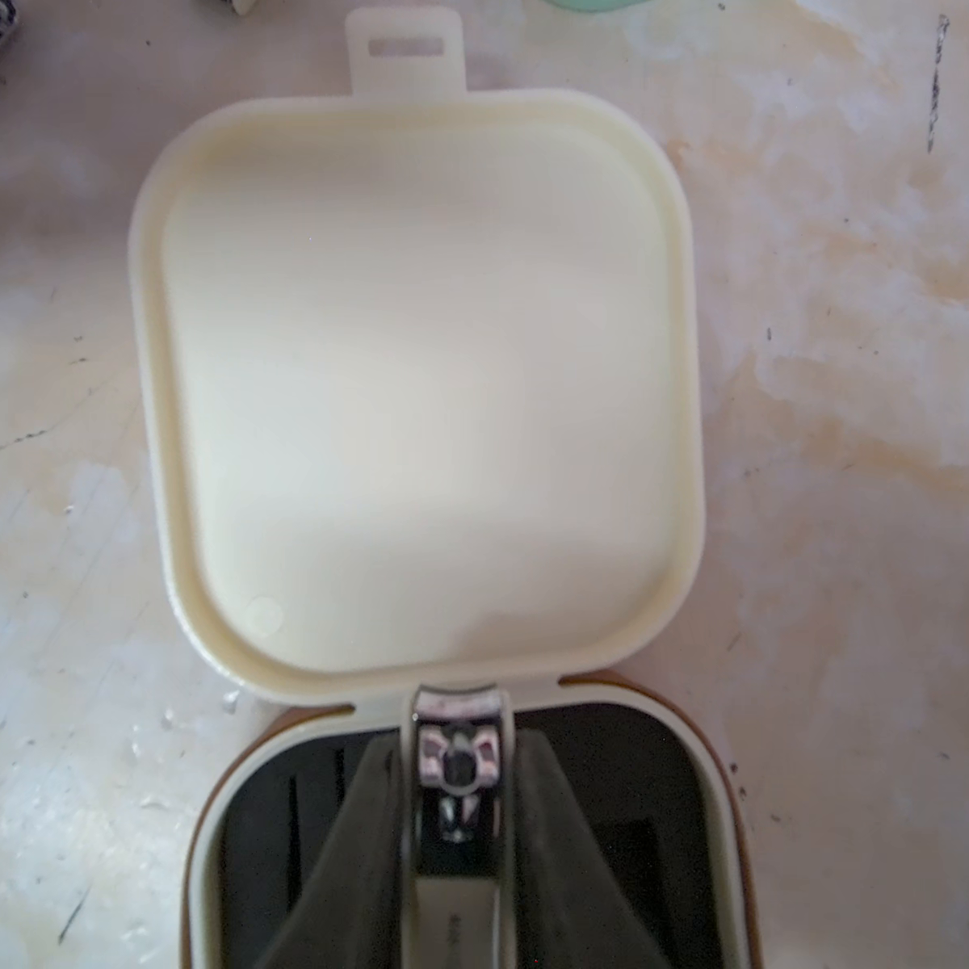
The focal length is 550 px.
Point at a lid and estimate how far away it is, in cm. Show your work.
Pixel: (412, 264)
Endpoints: (143, 378), (693, 317)
Apparent size = √((693 - 143)² + (378 - 317)²) = 553 px
True size ≈ 13.8 cm
Depth = focal length × true size / apparent size = 550 × 13.8 / 553 = 13.7 cm
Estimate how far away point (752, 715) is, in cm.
13.5
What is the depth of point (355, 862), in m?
0.07
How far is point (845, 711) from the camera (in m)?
0.14
